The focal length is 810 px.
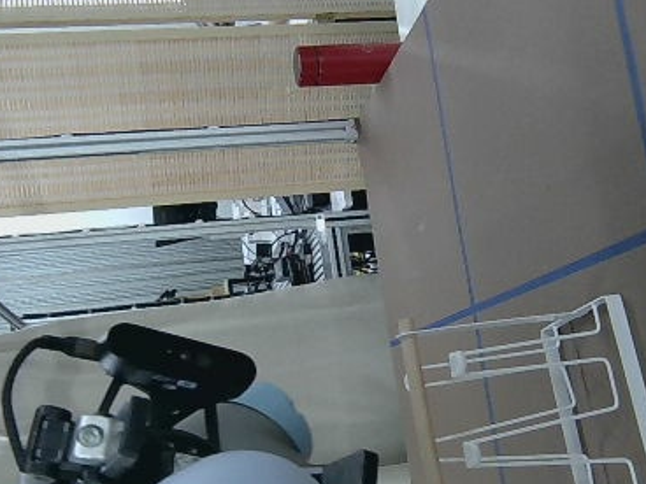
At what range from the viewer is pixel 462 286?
3.373ft

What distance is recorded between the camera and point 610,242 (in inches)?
27.16

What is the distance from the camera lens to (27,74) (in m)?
1.780

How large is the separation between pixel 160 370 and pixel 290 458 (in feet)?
0.467

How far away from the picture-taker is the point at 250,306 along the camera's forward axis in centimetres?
192.9

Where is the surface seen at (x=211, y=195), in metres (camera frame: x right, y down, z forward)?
(-0.257, -0.106, 1.880)

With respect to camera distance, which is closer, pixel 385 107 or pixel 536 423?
pixel 536 423

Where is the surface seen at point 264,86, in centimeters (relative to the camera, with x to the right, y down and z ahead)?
(-13.3, -35.0, 186.5)

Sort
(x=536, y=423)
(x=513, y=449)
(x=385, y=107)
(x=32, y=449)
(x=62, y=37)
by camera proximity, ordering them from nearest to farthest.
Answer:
(x=32, y=449), (x=536, y=423), (x=513, y=449), (x=385, y=107), (x=62, y=37)

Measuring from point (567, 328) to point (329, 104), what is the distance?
3.772 feet

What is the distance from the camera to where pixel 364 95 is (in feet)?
4.884

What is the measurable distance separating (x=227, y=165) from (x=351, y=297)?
1.399 ft

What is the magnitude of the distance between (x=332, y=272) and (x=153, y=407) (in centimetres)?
158.7

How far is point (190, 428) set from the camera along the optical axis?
0.475m

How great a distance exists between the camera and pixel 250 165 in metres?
1.875

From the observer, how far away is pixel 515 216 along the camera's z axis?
86.5cm

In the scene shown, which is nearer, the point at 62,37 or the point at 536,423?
the point at 536,423

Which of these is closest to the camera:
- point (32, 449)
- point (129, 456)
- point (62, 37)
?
point (129, 456)

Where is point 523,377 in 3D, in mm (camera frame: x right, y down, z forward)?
(218, 148, 872)

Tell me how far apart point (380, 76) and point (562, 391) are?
67.4cm

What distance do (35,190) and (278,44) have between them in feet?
2.083

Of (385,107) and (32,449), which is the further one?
(385,107)

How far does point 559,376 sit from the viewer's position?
78.8 centimetres
